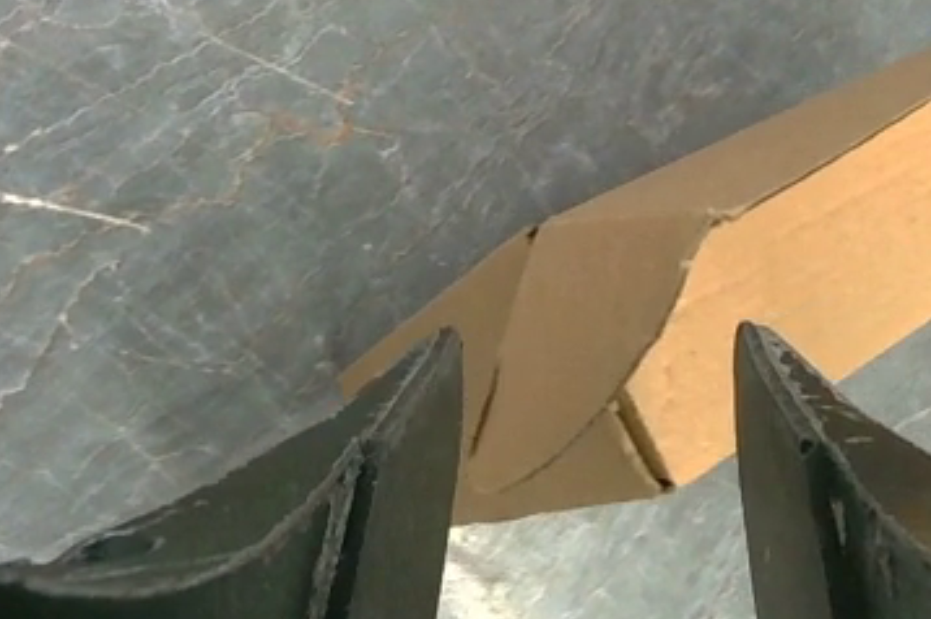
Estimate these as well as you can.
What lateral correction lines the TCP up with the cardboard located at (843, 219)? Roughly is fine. Right 6 centimetres.
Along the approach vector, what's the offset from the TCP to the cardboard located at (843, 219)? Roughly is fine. 7 centimetres.
